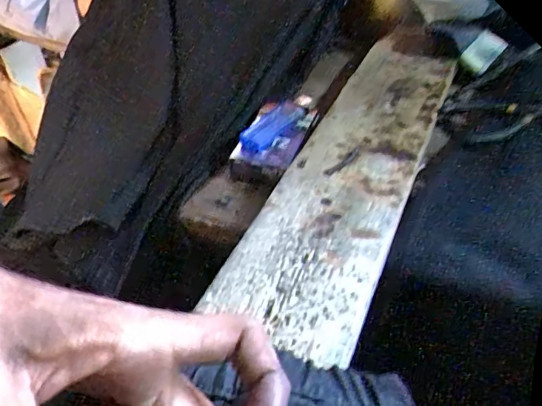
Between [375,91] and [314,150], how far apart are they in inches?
4.27

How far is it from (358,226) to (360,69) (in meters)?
0.234

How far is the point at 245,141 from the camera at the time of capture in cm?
41.0

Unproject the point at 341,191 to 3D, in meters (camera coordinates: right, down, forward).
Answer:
(0.052, -0.008, 0.357)

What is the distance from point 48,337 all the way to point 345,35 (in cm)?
48.1

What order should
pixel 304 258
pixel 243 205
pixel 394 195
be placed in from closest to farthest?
pixel 304 258 < pixel 394 195 < pixel 243 205

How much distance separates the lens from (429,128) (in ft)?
1.367

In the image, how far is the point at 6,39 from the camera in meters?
1.531

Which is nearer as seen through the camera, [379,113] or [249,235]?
[249,235]

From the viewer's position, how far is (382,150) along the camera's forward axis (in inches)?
15.50

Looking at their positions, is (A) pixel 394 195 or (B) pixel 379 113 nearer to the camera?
(A) pixel 394 195

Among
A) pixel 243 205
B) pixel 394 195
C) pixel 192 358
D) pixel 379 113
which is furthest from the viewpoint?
pixel 379 113

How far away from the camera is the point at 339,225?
0.331m

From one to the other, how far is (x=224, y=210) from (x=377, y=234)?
12.6 centimetres

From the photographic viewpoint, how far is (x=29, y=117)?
160.3 cm

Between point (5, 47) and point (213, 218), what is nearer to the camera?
point (213, 218)

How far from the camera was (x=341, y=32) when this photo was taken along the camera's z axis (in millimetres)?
540

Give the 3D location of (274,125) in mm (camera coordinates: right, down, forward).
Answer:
(3, -66, 413)

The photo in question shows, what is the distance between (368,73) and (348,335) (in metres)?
0.312

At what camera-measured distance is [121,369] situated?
17.2cm

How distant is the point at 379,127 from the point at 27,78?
1454 millimetres

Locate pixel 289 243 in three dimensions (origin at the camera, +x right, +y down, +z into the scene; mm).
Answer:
(12, 26, 317)

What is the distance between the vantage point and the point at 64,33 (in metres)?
1.257
